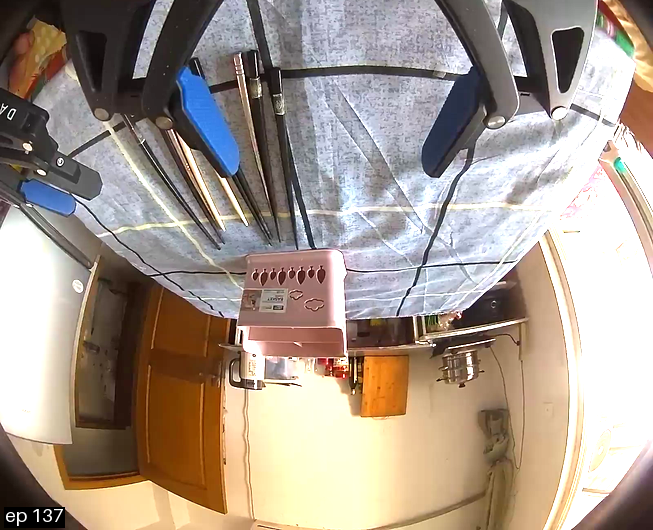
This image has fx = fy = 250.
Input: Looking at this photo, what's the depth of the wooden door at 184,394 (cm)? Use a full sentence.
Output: The distance from the camera to the wooden door at 184,394 is 120.4 cm.
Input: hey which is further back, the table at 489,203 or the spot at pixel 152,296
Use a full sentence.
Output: For the table at 489,203 versus the spot at pixel 152,296, the deeper object is the spot at pixel 152,296.
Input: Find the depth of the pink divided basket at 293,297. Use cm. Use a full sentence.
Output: Measured from the camera, the pink divided basket at 293,297 is 32.7 cm away.
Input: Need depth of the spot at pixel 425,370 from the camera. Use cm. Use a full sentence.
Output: The distance between the camera and the spot at pixel 425,370 comes out to 149.3 cm.
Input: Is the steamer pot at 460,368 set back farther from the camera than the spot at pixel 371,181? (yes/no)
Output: yes
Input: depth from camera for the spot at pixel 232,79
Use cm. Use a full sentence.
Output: The camera sees the spot at pixel 232,79 at a depth of 14.2 cm.
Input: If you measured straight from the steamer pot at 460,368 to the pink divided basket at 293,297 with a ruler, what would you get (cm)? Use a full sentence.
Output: Measured in 3D, the distance from the steamer pot at 460,368 to the pink divided basket at 293,297 is 136.0 cm.
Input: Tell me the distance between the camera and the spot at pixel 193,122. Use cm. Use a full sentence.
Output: The spot at pixel 193,122 sits 6.7 cm from the camera.
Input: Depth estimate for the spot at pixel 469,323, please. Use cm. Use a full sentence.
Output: The camera depth at the spot at pixel 469,323 is 129.9 cm.
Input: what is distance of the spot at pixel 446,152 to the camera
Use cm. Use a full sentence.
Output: The spot at pixel 446,152 sits 8.3 cm from the camera.
